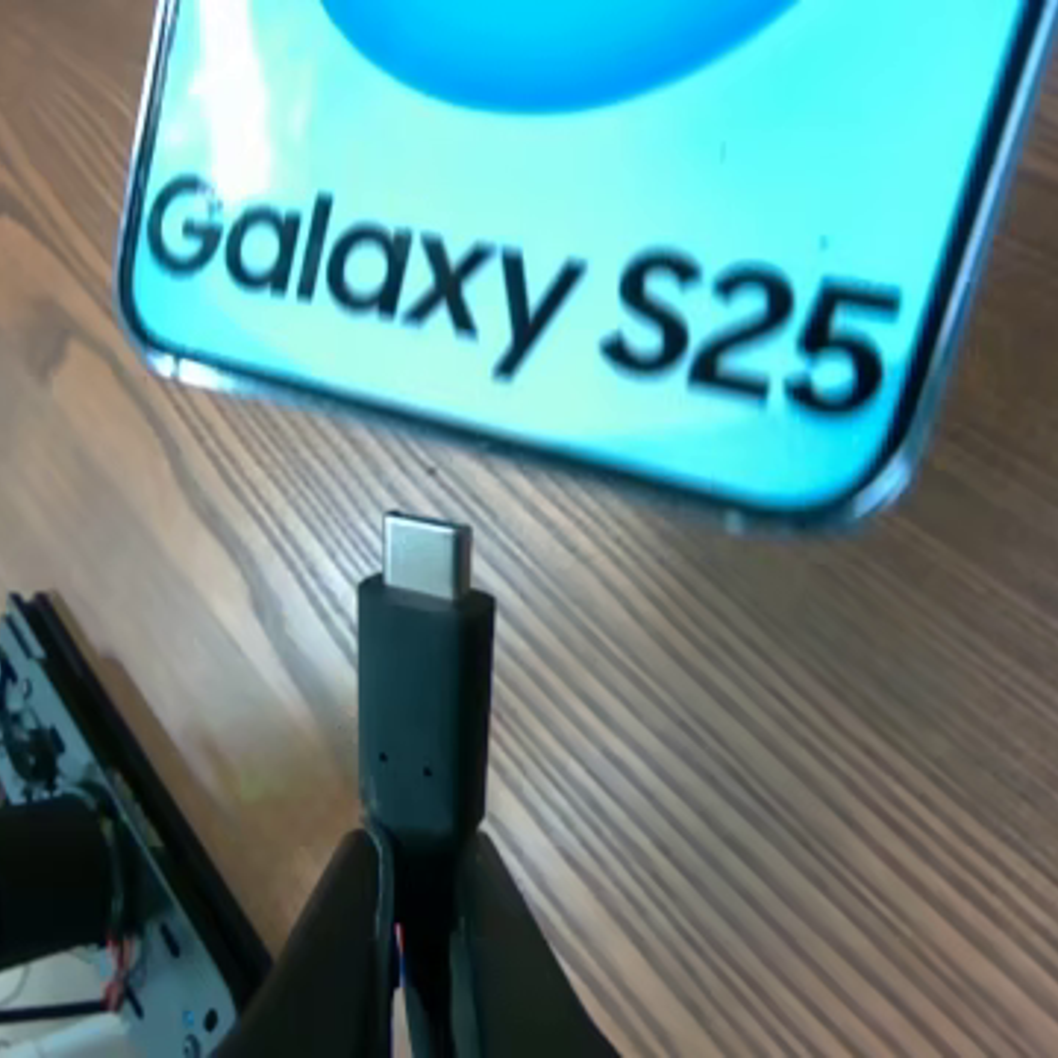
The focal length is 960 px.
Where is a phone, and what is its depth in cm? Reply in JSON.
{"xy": [583, 230], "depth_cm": 6.8}
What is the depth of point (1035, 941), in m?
0.208
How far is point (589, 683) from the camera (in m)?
0.282
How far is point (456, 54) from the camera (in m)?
0.072
